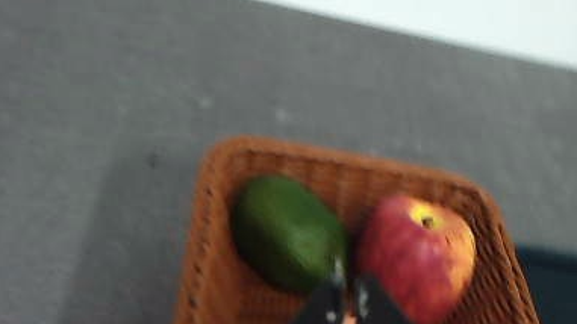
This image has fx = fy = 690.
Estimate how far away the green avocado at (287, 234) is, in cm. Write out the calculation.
Physical size ≈ 5.6 cm
Endpoints: (255, 268), (321, 201)
Apparent size = √((321 − 255)² + (268 − 201)²) = 94 px
Depth = focal length × physical size ÷ apparent size = 690 × 5.6 ÷ 94 = 41.1 cm
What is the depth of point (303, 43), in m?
0.68
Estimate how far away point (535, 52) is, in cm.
79.8
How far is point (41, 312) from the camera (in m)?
0.38
